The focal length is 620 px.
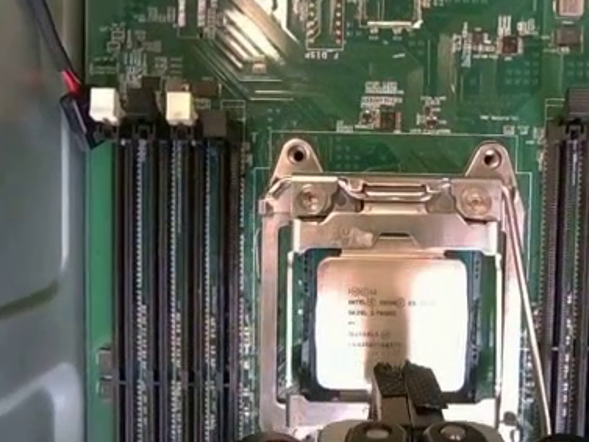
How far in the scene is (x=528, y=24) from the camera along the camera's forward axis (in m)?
0.170

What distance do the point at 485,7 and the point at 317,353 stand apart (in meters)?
0.111

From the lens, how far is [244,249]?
18.4cm

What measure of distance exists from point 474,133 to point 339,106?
40mm

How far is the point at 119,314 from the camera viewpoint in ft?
0.614

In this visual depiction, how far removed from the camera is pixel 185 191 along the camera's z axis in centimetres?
18.1

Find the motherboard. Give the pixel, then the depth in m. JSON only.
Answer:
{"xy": [478, 55], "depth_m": 0.173}

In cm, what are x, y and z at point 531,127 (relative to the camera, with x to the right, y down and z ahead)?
(6.9, -2.7, 17.2)

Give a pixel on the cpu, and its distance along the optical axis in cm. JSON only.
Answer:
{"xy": [391, 320], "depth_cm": 17.5}

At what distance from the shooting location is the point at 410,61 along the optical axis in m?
0.175

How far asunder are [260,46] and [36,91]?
0.201 feet

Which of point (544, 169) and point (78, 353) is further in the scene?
point (78, 353)

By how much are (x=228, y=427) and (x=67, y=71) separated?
11.2 centimetres

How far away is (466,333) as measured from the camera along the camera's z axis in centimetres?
17.3

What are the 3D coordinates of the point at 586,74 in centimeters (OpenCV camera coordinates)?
(8.5, -4.3, 16.9)

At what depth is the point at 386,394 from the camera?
138 mm

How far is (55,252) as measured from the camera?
0.583ft

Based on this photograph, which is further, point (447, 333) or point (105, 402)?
point (105, 402)
